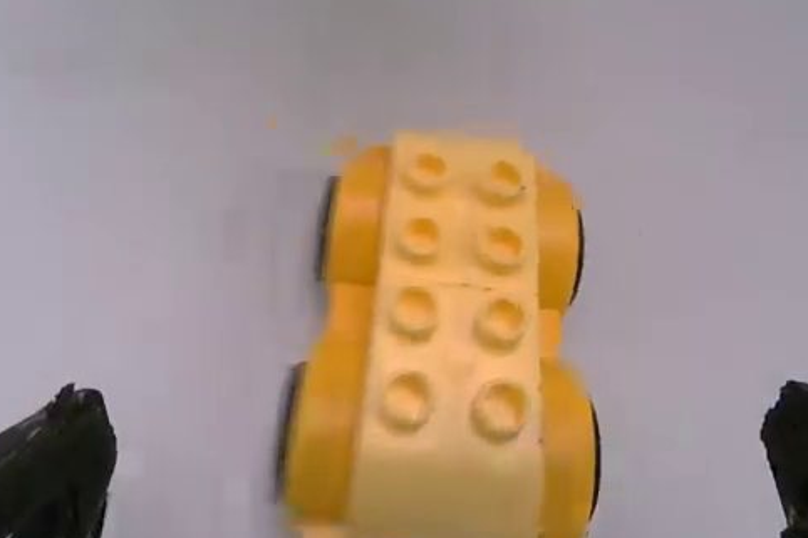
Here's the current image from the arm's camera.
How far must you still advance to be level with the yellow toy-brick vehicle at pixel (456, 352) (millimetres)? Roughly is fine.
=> The along-axis distance from the fingertips to the yellow toy-brick vehicle at pixel (456, 352) works out to 21 millimetres.
